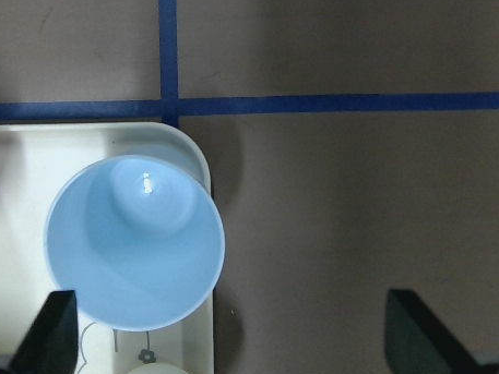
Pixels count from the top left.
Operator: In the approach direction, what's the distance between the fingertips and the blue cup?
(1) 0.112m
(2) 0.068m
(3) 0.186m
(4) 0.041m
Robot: (1) 0.112m
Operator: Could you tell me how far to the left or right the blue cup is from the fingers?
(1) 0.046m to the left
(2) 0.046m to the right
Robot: (1) 0.046m to the left
